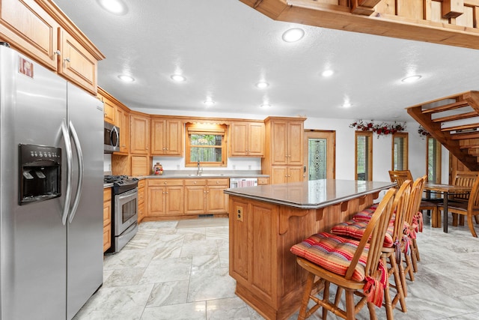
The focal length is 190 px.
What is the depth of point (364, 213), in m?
1.862
